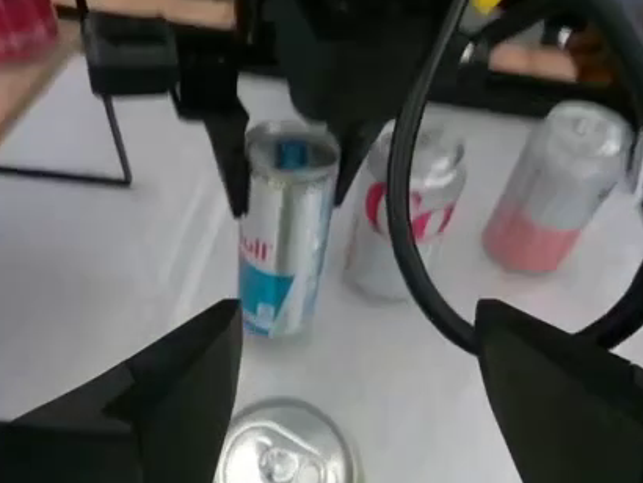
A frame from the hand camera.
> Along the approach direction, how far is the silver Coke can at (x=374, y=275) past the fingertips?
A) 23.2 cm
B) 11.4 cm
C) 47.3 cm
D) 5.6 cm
A) 23.2 cm
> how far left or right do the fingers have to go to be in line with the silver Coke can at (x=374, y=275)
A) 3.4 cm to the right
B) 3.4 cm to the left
A) 3.4 cm to the right
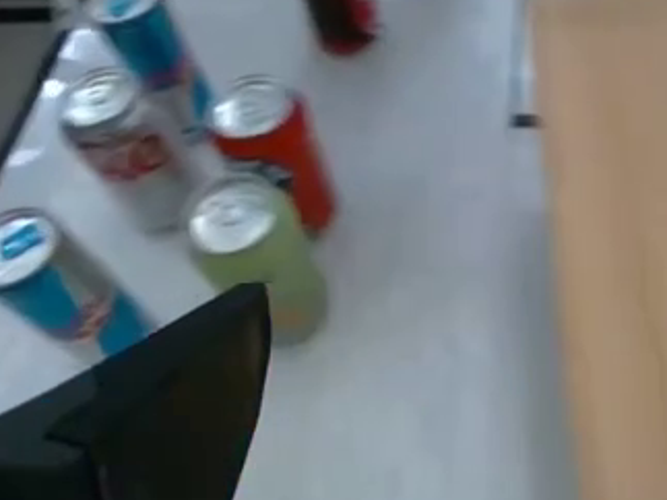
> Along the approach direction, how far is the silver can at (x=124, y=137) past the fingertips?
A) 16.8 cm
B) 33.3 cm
B) 33.3 cm
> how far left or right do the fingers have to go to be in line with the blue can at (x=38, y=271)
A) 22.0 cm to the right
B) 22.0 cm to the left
B) 22.0 cm to the left
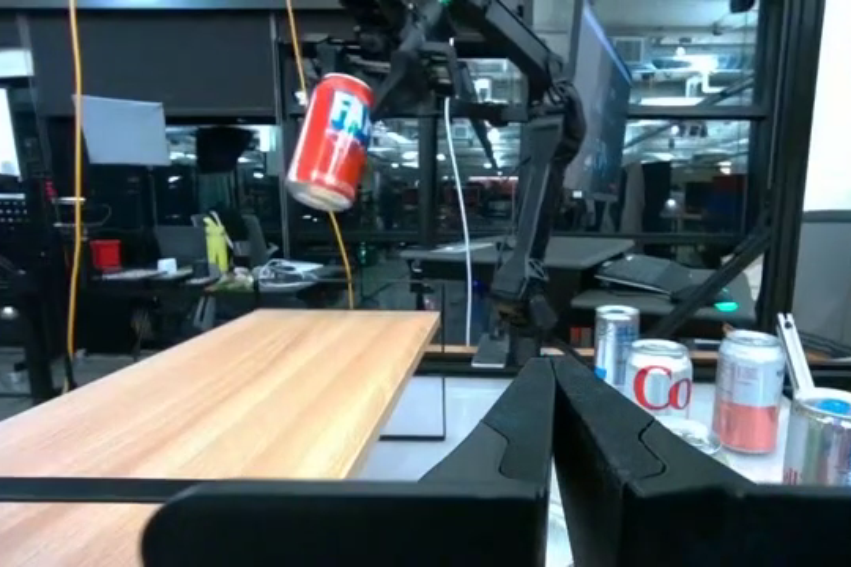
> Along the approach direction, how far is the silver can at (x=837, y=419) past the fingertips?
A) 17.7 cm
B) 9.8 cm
A) 17.7 cm
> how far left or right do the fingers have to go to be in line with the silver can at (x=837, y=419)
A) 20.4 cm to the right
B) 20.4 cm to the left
A) 20.4 cm to the right
